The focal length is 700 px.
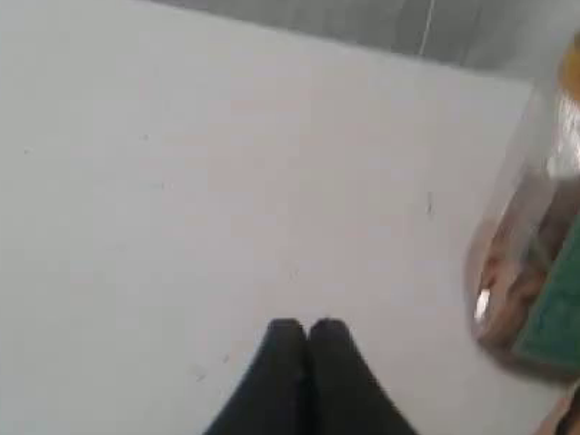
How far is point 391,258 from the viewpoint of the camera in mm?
447

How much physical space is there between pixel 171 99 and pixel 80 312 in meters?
0.251

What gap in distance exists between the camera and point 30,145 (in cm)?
48.0

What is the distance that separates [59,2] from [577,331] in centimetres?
56.9

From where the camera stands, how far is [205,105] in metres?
0.569

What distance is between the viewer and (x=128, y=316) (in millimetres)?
366

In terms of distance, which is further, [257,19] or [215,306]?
[257,19]

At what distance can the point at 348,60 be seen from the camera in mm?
699

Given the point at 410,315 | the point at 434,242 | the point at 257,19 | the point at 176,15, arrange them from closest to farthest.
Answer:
the point at 410,315, the point at 434,242, the point at 176,15, the point at 257,19

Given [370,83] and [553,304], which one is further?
[370,83]

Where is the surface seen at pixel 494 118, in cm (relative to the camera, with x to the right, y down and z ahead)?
(19.0, -9.2, 64.8)

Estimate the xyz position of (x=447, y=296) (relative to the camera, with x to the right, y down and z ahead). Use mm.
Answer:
(94, 47, 425)

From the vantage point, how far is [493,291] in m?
0.380

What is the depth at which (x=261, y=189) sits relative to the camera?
0.483 m

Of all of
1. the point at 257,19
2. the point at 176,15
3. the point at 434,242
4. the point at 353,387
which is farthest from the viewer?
the point at 257,19

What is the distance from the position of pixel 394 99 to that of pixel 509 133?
0.106m

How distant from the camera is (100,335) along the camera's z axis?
1.158 feet

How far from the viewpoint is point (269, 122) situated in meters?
0.565

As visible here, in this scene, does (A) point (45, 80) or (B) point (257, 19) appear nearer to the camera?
(A) point (45, 80)

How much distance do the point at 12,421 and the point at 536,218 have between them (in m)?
0.255

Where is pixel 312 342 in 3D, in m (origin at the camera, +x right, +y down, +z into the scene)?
(0.003, 0.019, 0.107)

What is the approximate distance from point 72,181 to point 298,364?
1.262 feet

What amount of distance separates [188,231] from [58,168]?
10.3cm
